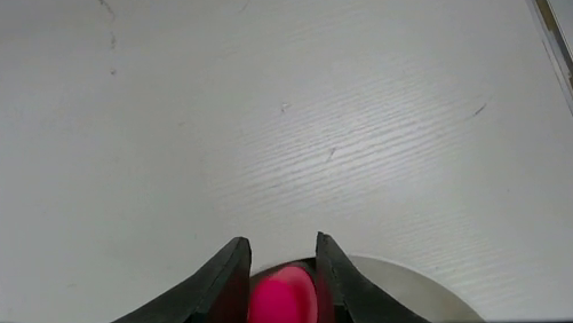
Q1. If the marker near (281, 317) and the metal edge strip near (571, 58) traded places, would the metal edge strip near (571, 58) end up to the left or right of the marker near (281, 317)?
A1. left

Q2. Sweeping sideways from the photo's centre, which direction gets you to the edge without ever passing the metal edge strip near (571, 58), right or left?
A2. left

